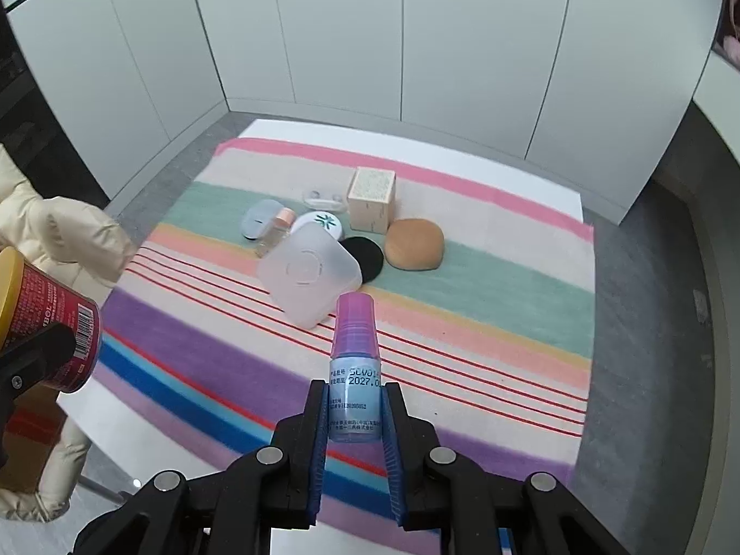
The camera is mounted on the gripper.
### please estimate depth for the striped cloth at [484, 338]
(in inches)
The striped cloth at [484, 338] sits about 11.6 inches away.

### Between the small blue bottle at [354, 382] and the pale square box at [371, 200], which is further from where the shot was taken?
the pale square box

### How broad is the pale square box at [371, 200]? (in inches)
Maybe 1.8 inches.

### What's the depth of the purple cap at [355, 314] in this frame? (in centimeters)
That's 12.7 centimeters.

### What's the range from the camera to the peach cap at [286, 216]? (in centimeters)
About 35.4 centimeters from the camera.

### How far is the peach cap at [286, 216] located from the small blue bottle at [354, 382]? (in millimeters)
The distance is about 283 millimeters.

